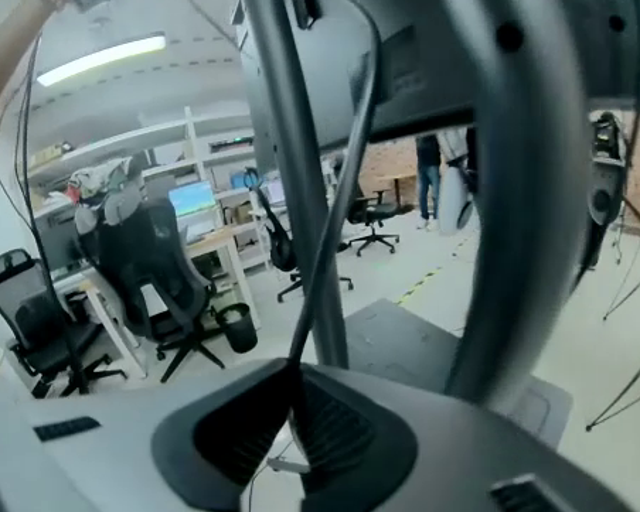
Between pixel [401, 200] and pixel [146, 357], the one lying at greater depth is pixel [401, 200].
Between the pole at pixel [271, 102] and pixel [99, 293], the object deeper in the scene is pixel [99, 293].
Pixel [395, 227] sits 3.27 m from the camera.
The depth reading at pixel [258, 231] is 2.36 m.
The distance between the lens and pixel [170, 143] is 2.01 m.
